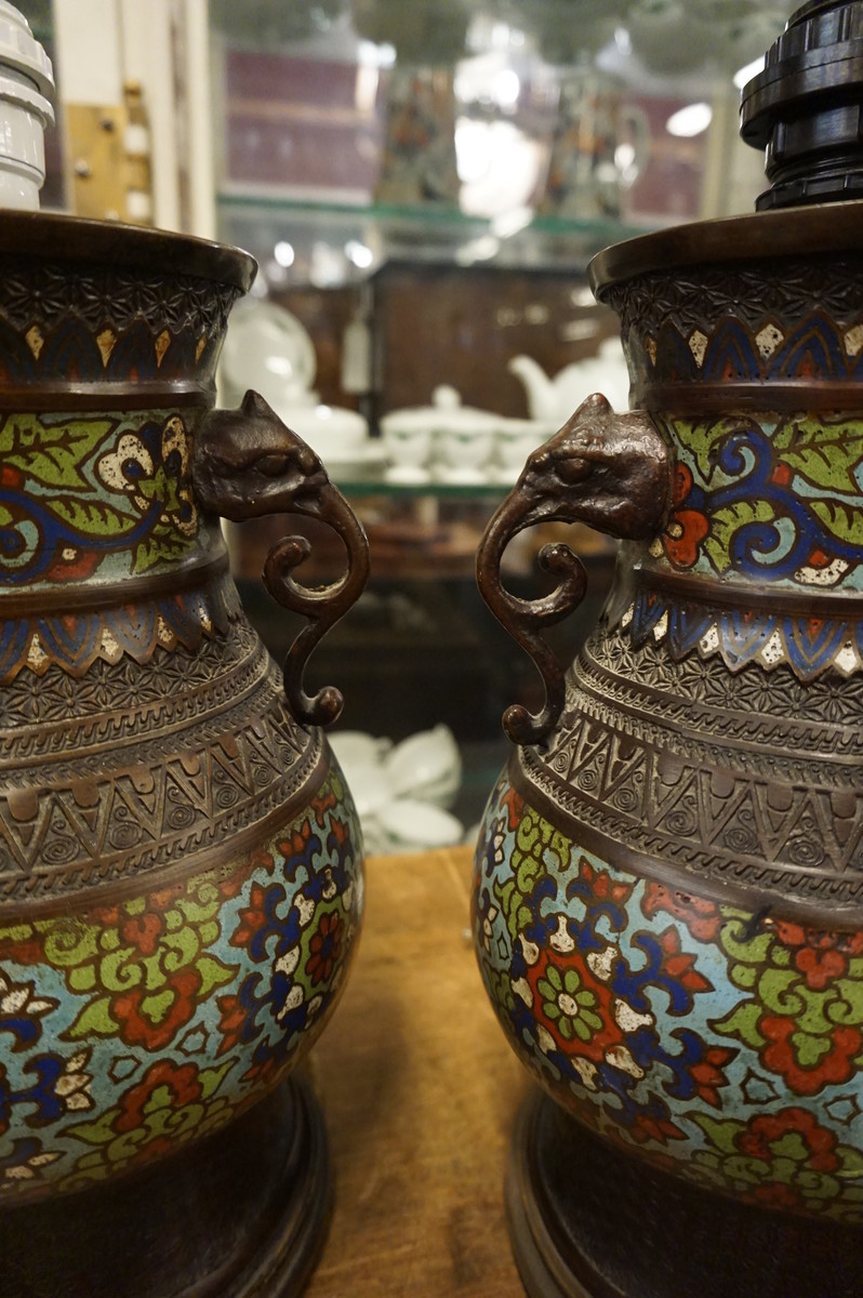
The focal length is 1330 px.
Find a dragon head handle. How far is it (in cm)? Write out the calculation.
Pixel: (283, 486)
Opposite edges: (244, 397), (340, 712)
Apparent span = √((340 - 244)² + (712 - 397)²) = 329 px
True span ≈ 7.5 cm
Distance = focal length × true span / apparent span = 1330 × 7.5 / 329 = 30.3 cm
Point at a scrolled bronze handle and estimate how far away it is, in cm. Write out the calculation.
Pixel: (572, 492)
Opposite edges: (505, 728), (616, 414)
Apparent span = √((616 - 505)² + (728 - 414)²) = 333 px
True span ≈ 7.4 cm
Distance = focal length × true span / apparent span = 1330 × 7.4 / 333 = 29.6 cm
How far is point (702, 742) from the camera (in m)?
0.29
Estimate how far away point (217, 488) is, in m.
0.30
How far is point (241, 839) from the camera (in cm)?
29.4
